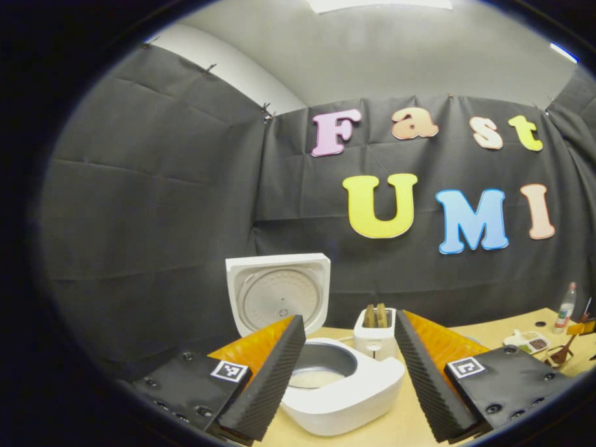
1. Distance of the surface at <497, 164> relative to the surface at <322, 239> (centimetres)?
I get 98.5 cm.
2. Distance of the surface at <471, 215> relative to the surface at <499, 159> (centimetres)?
I get 39.3 cm.
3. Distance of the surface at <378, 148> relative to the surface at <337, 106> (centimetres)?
I get 47.8 cm.
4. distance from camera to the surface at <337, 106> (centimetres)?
110.4 cm or so.
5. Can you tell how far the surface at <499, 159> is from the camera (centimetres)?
59.4 cm or so.
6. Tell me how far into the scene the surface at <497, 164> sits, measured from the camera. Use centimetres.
About 60.0 cm.
